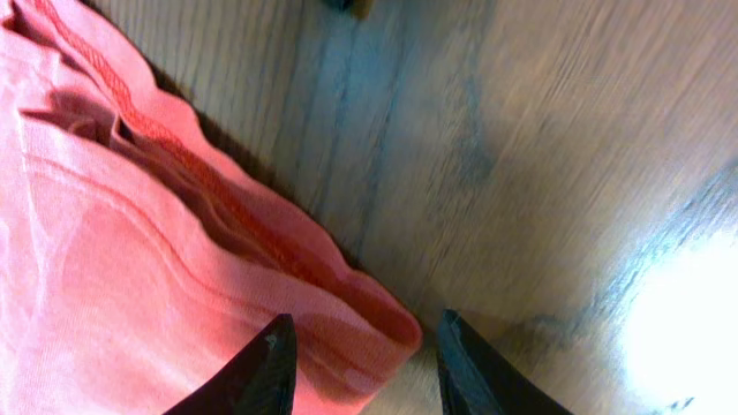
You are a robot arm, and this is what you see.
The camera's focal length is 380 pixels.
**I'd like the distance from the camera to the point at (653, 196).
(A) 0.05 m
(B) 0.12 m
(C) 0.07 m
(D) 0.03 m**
(C)

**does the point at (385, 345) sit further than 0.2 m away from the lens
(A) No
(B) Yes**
(A)

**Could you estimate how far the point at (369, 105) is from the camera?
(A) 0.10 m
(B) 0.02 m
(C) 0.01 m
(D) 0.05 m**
(A)

